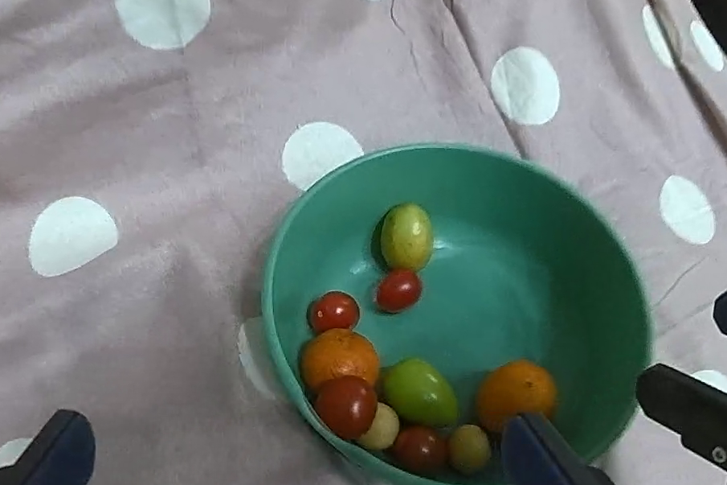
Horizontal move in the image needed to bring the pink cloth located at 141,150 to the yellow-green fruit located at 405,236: right.
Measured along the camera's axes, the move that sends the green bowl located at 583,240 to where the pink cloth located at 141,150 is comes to 11.4 inches to the left, 2.7 inches up and 3.0 inches forward.
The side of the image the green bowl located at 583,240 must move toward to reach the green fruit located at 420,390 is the left.
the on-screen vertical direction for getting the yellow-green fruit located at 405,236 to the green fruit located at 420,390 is down
